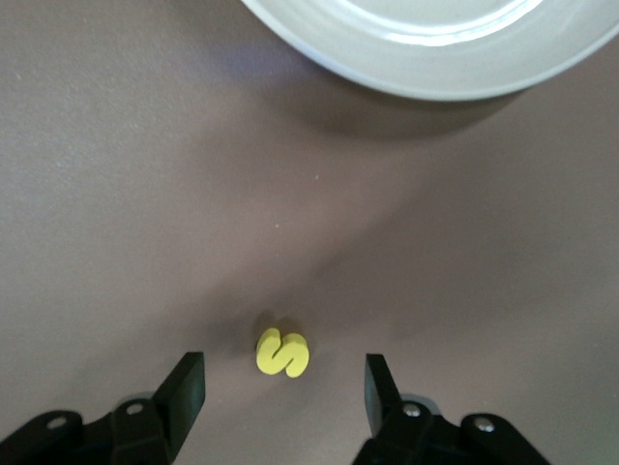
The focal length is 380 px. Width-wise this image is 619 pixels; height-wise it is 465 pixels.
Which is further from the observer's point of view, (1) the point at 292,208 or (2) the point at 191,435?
(2) the point at 191,435

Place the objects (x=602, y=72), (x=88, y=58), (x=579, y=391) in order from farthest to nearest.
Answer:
(x=579, y=391), (x=602, y=72), (x=88, y=58)

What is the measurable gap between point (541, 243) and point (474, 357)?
0.224 feet

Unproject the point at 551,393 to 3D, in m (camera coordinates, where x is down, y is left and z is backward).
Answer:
(0.091, -0.137, -0.211)

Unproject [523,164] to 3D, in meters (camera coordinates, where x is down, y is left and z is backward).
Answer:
(-0.032, -0.098, -0.172)

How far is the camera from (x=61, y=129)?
0.14 meters

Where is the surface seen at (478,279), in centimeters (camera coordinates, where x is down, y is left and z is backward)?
(2.3, -8.3, -18.5)

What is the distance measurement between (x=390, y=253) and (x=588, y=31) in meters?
0.12

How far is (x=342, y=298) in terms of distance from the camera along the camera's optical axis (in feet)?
0.58

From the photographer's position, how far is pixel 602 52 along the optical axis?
163 millimetres

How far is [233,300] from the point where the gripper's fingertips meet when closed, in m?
0.04

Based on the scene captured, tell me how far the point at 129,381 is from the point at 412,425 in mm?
135

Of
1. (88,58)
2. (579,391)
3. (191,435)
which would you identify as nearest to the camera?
(88,58)

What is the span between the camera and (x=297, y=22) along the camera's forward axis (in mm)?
129

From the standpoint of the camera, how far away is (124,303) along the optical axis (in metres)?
0.17

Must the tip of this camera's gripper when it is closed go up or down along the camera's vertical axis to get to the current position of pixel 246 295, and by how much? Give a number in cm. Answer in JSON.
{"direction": "up", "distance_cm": 3.1}

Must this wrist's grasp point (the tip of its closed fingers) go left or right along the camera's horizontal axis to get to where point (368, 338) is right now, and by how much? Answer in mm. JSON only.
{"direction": "right", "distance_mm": 39}

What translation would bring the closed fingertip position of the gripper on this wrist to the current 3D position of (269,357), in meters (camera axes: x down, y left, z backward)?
(-0.002, 0.009, -0.011)

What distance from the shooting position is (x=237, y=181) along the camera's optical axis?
0.516ft

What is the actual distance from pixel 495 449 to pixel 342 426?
119 millimetres

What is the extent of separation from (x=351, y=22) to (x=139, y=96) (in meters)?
0.09

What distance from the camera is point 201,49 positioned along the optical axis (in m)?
0.14

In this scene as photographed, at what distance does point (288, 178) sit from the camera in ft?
0.52

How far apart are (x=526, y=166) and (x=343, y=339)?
0.390 ft

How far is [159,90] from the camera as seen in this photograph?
14.4 cm

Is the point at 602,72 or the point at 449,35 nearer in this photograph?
the point at 449,35

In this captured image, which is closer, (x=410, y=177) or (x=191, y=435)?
(x=410, y=177)
